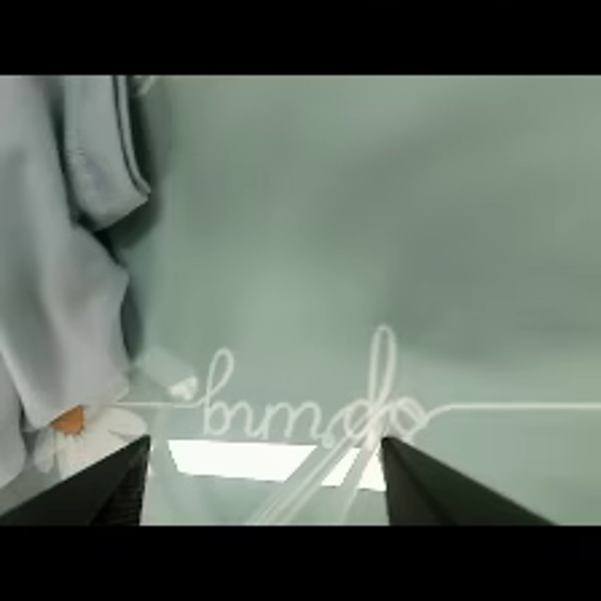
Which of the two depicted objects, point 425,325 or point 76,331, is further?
point 76,331

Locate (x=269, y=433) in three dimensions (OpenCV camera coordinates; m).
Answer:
(0.003, 0.040, 0.247)

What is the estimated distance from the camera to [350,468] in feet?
0.754

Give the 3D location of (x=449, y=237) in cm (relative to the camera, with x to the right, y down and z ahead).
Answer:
(5.3, -2.7, 17.3)

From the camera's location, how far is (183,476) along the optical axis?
0.293m

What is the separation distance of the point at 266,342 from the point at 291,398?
24 mm

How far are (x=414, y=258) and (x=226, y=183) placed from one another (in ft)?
0.230

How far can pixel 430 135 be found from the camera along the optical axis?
0.163 meters

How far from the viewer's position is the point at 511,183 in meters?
0.157

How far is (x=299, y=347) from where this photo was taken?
22.1 centimetres

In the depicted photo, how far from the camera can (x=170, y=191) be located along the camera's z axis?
22.6 centimetres

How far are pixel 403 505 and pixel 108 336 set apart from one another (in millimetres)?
156

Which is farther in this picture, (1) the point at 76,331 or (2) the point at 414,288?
(1) the point at 76,331

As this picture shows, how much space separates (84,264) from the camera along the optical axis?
10.38 inches

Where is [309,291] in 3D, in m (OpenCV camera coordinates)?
(0.017, -0.015, 0.208)

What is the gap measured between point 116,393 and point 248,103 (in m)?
0.160

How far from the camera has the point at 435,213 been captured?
0.173 m

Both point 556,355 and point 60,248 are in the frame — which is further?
point 60,248

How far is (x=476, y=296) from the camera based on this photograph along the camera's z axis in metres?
0.176

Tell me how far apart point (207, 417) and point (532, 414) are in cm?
13.3

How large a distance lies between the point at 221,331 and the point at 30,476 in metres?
0.215
